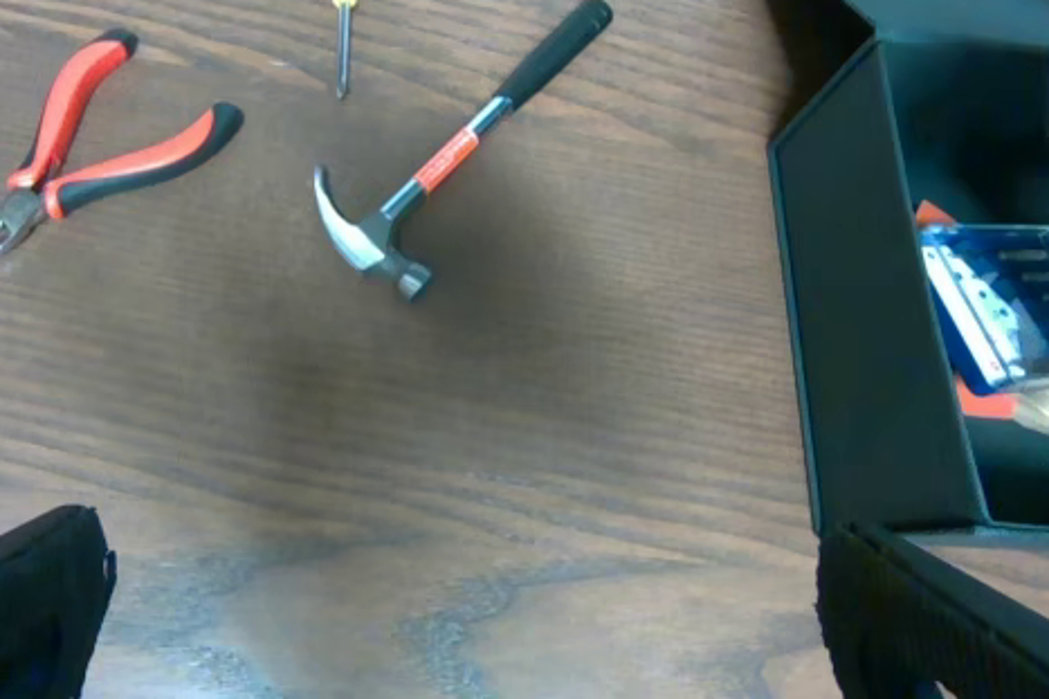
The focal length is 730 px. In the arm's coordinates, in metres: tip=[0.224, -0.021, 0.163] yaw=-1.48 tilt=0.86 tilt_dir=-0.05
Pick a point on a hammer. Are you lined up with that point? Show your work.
Hammer: at (365, 239)
Where the gripper would land if lowered straight down: (386, 579)
Error right in the picture ≈ -0.015 m
Error up in the picture ≈ 0.125 m
Picture right, in the arm's axes = (cos(yaw), sin(yaw)) = (cos(-1.48), sin(-1.48)) = (0.091, -0.996)
Picture up, in the arm's axes = (-sin(yaw), cos(yaw)) = (0.996, 0.091)
Move = error right × picture right + error up × picture up = -0.015 × (0.091, -0.996) + 0.125 × (0.996, 0.091) = (0.123, 0.026) m
Target = tip + move = (0.224, -0.021) + (0.123, 0.026) = (0.347, 0.005) m
Length of the move = √(0.123² + 0.026²) = 0.126 m
Lined up (within 0.02 m)? 0.126 ≥ 0.02, so no
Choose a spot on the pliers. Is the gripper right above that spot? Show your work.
Pliers: at (41, 196)
Where the gripper would land if lowered straight down: (386, 579)
Error right in the picture ≈ -0.138 m
Error up in the picture ≈ 0.135 m
Picture right, in the arm's axes = (cos(yaw), sin(yaw)) = (cos(-1.48), sin(-1.48)) = (0.091, -0.996)
Picture up, in the arm's axes = (-sin(yaw), cos(yaw)) = (0.996, 0.091)
Move = error right × picture right + error up × picture up = -0.138 × (0.091, -0.996) + 0.135 × (0.996, 0.091) = (0.122, 0.150) m
Target = tip + move = (0.224, -0.021) + (0.122, 0.150) = (0.346, 0.129) m
Length of the move = √(0.122² + 0.150²) = 0.193 m
Lined up (within 0.02 m)? 0.193 ≥ 0.02, so no
